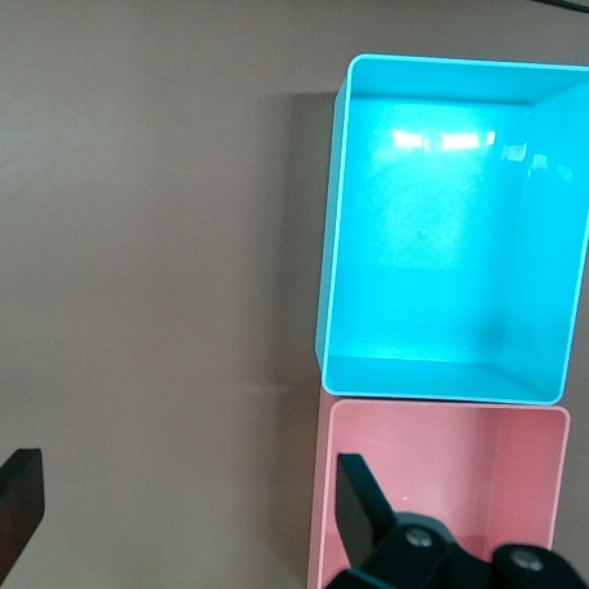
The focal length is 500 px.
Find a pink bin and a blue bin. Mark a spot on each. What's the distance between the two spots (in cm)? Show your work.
Pink bin: pixel (477, 466), depth ≈ 60.7 cm
Blue bin: pixel (465, 162), depth ≈ 56.0 cm
Difference in the image plane ≈ 36.4 cm
Depth difference = 60.7 - 56.0 = 4.7 cm
Straight-line distance = √(difference in the image plane² + depth difference²) = √(36.4² + 4.7²) = 36.7 cm
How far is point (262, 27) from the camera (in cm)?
53.7
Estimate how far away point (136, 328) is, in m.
0.588
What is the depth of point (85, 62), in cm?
54.4
